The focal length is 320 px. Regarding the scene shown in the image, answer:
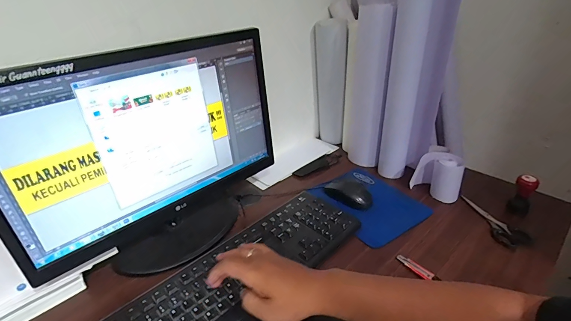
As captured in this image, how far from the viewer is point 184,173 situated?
543mm

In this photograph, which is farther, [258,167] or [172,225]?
[258,167]

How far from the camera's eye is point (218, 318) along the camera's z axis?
0.443m

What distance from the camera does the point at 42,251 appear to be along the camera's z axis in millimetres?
425

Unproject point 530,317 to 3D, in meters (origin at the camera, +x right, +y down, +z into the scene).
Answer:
(0.247, 0.158, 0.322)

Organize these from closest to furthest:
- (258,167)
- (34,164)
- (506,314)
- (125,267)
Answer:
(506,314)
(34,164)
(125,267)
(258,167)

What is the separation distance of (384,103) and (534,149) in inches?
31.60

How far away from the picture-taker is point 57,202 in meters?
0.421

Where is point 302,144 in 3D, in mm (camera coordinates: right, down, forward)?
(53, -50, 1002)

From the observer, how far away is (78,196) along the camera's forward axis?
43.9 centimetres

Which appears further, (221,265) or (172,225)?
(172,225)

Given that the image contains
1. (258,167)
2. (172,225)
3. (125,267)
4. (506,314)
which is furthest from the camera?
(258,167)

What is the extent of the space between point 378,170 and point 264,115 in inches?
13.54

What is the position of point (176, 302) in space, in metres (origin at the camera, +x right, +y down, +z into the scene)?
(-0.159, 0.206, 0.464)

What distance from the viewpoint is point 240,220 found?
633 mm

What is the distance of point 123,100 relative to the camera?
44.2 centimetres

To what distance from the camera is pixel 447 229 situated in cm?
59.0

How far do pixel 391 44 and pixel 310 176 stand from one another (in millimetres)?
344

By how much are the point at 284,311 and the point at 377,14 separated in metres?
0.581

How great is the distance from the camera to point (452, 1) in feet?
1.879

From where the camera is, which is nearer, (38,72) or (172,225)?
(38,72)

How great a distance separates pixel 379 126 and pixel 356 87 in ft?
0.375

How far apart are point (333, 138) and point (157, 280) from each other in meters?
0.593
